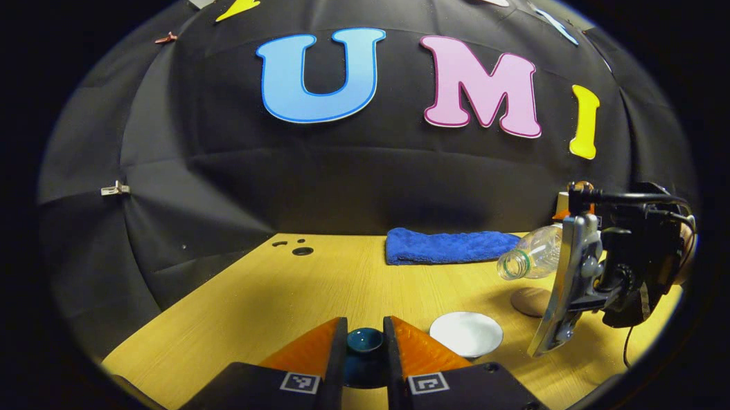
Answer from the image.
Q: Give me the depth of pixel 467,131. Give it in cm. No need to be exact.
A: Roughly 49cm from the viewpoint.
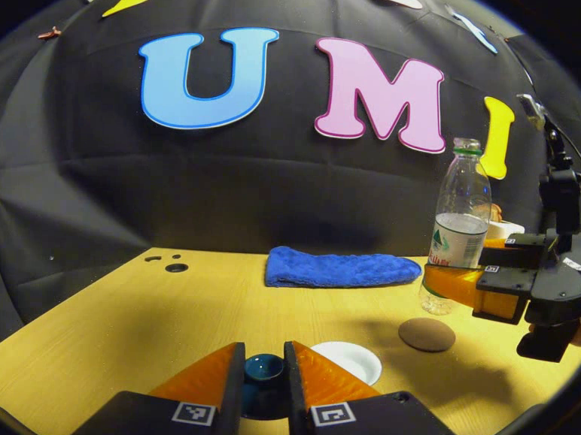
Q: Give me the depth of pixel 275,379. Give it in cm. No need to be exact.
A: Roughly 10cm from the viewpoint.
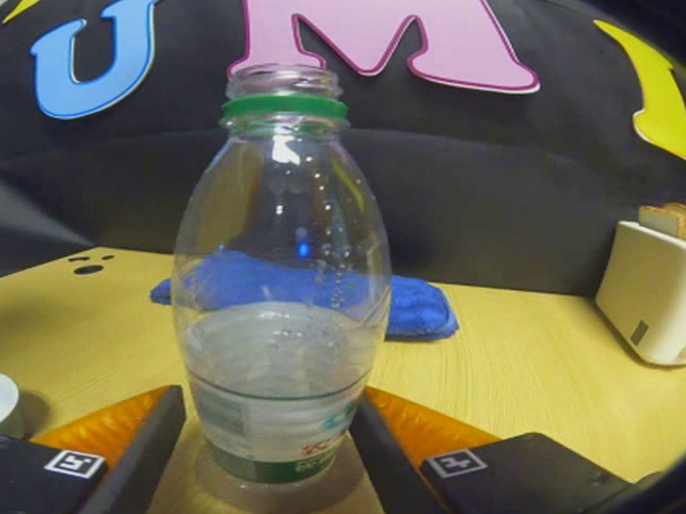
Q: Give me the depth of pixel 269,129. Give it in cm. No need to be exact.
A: Roughly 8cm from the viewpoint.
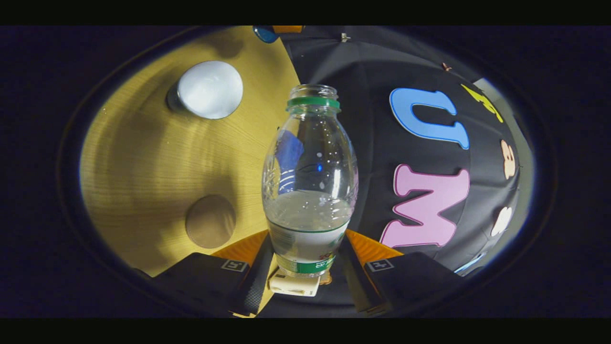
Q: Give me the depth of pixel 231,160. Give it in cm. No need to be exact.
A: Roughly 20cm from the viewpoint.
